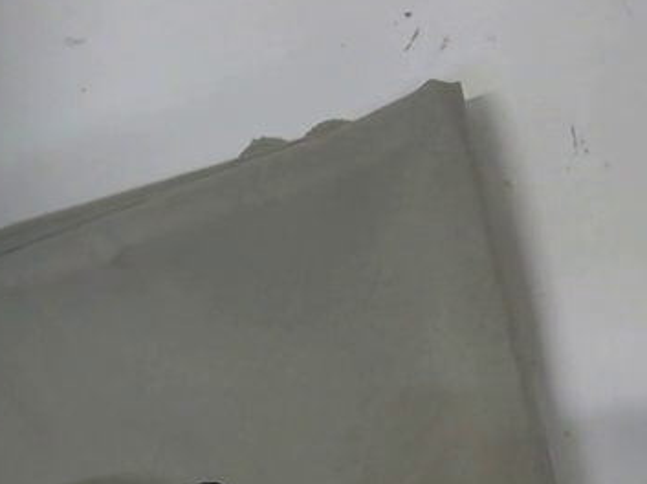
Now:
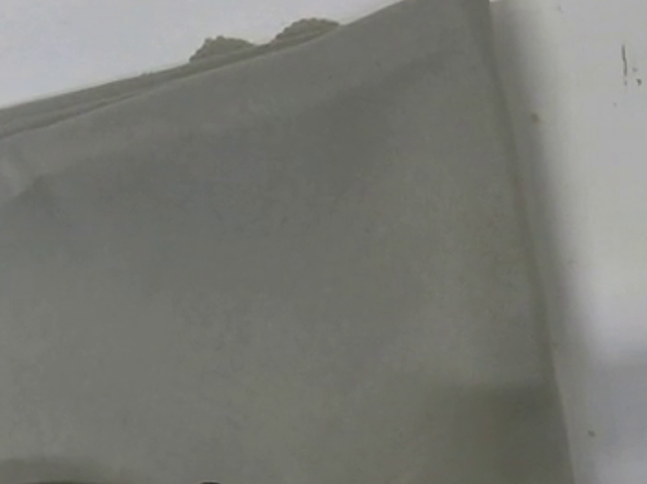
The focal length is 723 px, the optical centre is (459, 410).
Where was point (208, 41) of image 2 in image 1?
[253, 140]
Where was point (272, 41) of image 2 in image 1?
[302, 137]
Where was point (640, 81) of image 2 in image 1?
[588, 150]
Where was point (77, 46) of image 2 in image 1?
[155, 149]
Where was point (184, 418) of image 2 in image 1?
[232, 435]
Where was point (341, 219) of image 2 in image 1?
[356, 267]
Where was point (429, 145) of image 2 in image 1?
[423, 207]
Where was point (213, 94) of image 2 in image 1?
[257, 178]
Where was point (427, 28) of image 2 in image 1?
[418, 119]
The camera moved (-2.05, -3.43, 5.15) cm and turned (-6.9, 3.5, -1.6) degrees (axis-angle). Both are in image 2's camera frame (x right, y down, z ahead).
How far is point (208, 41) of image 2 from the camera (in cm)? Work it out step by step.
Same point in image 1: (253, 140)
Lens distortion: small
With the camera's turn undone = (253, 140) rotated by (6.9, -3.5, 1.6) degrees = (201, 22)
Parallax in y = 22 - 41 = -19 px
Pixels from centre = 22 - 410 = -388 px
Depth = (focal length · move down - pixels from centre · move ahead) / parallax = (723 · (-3.43) - (-388) · 5.15) / (-19) = (-2479.89 - (-1998.2)) / (-19) = -481.69 / (-19) = 25.4 cm
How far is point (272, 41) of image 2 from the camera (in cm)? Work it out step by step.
Same point in image 1: (302, 137)
Lens distortion: small
With the camera's turn undone = (302, 137) rotated by (6.9, -3.5, 1.6) degrees = (254, 22)
Parallax in y = 22 - 41 = -19 px
Pixels from centre = 22 - 410 = -388 px
Depth = (focal length · move down - pixels from centre · move ahead) / parallax = (723 · (-3.43) - (-388) · 5.15) / (-19) = (-2479.89 - (-1998.2)) / (-19) = -481.69 / (-19) = 25.4 cm
